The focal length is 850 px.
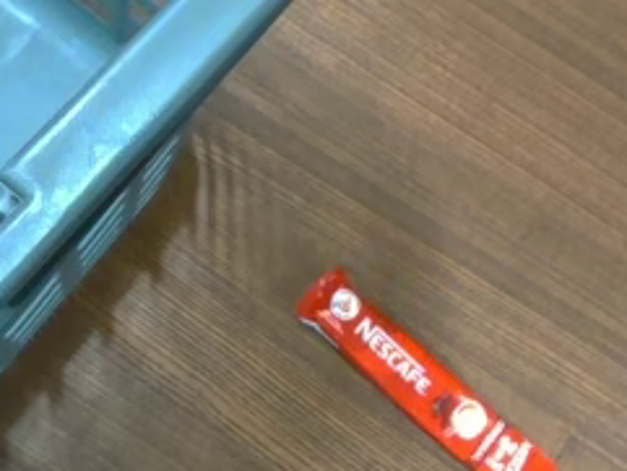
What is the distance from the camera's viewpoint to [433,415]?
41.9 centimetres

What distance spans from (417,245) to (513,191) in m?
0.065

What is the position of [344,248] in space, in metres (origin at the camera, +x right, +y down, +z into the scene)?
(0.016, 0.007, 0.441)

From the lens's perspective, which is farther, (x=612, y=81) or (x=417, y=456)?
(x=612, y=81)

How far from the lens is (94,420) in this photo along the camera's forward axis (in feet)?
1.310

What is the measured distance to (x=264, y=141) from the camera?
44.8 centimetres

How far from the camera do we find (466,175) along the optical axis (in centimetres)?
46.3

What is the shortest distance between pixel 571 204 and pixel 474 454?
14.9cm

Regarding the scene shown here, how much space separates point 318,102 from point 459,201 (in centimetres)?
9.3

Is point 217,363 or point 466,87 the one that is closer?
point 217,363

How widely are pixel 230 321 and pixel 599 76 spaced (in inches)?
10.15

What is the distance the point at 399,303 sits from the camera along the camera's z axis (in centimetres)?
43.9

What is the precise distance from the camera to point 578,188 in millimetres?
473

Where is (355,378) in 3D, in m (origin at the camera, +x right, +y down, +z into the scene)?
(0.021, 0.071, 0.426)

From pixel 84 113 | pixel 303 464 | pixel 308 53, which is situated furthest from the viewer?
pixel 308 53

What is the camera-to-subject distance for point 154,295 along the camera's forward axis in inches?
16.47

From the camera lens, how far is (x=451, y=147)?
1.528ft

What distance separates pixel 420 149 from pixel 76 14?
0.192 m

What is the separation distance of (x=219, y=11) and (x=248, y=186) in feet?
0.967

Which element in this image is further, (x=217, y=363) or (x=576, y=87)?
(x=576, y=87)

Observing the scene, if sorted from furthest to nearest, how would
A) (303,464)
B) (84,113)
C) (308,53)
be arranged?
(308,53)
(303,464)
(84,113)

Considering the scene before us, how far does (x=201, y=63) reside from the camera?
14.3cm

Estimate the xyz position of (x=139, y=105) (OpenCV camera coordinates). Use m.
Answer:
(-0.029, -0.021, 0.138)
